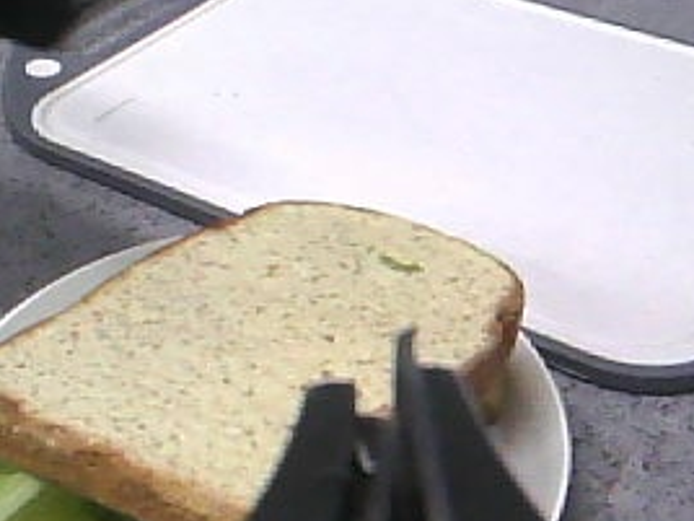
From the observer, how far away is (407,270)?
37.5 centimetres

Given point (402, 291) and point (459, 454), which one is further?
point (402, 291)

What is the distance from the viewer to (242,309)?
356 mm

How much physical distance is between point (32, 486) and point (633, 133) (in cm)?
31.8

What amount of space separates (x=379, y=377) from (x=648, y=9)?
398mm

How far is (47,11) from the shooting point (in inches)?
14.94

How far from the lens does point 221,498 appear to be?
0.29 m

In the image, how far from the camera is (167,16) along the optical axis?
0.62 meters

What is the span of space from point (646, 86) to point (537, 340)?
19.4 cm

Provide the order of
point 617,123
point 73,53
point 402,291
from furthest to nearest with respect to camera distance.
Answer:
point 73,53 → point 617,123 → point 402,291

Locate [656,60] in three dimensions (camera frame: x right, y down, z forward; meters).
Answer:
(0.147, -0.094, 0.596)

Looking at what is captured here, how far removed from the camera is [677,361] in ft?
1.40

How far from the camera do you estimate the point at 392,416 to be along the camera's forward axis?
0.10 meters

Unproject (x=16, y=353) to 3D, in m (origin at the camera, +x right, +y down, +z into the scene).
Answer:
(-0.087, 0.024, 0.341)

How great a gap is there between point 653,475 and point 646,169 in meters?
0.16

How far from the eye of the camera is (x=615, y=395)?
1.393 feet

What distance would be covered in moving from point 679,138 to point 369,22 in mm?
167

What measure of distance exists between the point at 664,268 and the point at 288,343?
183 mm

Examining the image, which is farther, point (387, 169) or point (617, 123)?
point (617, 123)

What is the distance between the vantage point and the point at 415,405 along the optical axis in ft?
0.35

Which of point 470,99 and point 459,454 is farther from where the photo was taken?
point 470,99

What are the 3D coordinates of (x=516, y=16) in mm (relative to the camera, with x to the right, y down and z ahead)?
(85, -122, 629)

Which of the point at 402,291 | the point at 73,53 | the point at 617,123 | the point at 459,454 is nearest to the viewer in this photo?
the point at 459,454
